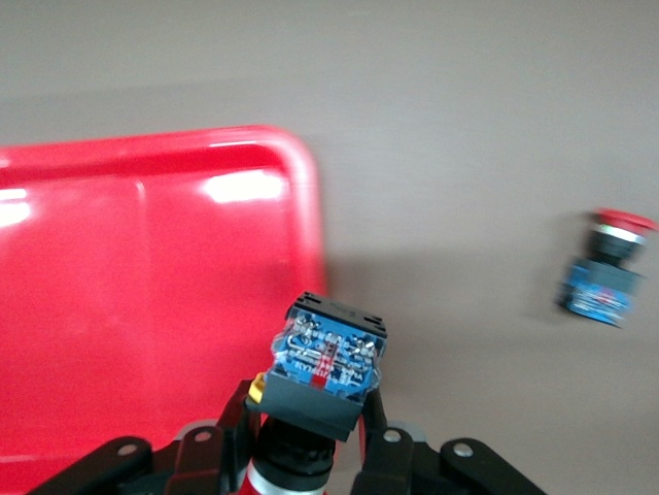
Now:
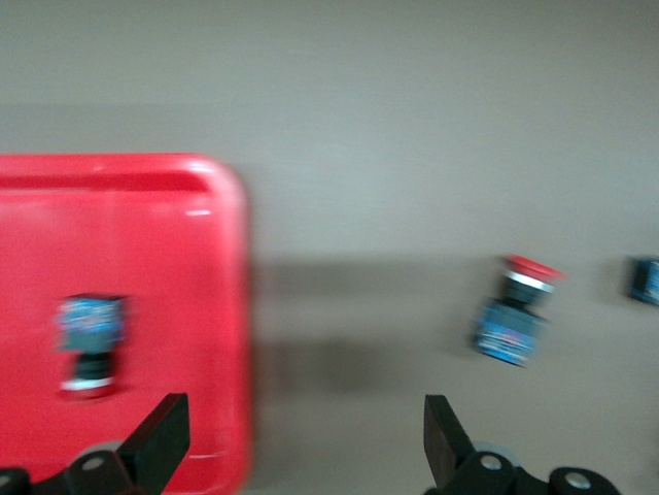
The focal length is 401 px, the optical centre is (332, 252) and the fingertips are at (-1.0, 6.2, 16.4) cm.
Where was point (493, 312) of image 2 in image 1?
[584, 271]
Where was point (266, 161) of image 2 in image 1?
[335, 130]
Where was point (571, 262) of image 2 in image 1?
out of view
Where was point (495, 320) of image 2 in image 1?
[587, 279]
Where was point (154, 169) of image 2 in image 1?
[214, 145]
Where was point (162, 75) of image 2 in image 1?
[217, 50]
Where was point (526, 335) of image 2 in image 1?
[622, 292]
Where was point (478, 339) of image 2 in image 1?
[569, 300]
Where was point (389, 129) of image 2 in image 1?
[460, 87]
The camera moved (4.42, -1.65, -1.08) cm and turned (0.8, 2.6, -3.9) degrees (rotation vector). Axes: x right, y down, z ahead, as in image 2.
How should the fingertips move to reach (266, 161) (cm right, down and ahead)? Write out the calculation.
Match in image 1: (335, 130)
Lens distortion: small
With the camera's turn undone = (335, 130) rotated by (-0.8, -2.6, 3.9) degrees = (325, 136)
Shift in x = 325 - 266 = 59 px
Pixels from centre = 325 - 332 = -7 px
Depth = (focal length * move right - pixels from centre * move ahead) / shift = (401 * 4.42 - (-7) * (-1.08)) / 59 = (1772.42 - 7.56) / 59 = 1764.86 / 59 = 29.9 cm
Right of the camera = (x - centre x) * depth / focal length = (266 - 332) * 29.9 / 401 = -4.9 cm
Down from the camera = (y - centre y) * depth / focal length = (161 - 252) * 29.9 / 401 = -6.8 cm
Offset = (right, down, depth) - fingertips = (-4.9, -6.8, 29.9) - (-1.0, 6.2, 16.4) = (-3.9, -13.0, 13.5) cm
Would closing now pinch that exact spot? no
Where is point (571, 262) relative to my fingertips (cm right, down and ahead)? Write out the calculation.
Match in image 1: out of view, so can't triangulate
Estimated depth ~ 31.6 cm
Right of the camera ~ 19.1 cm
Down from the camera ~ 0.8 cm
Offset = (right, down, depth) - fingertips = (19.1, 0.8, 31.6) - (-1.0, 6.2, 16.4) = (20.1, -5.4, 15.2) cm
Would closing now pinch that exact spot? no
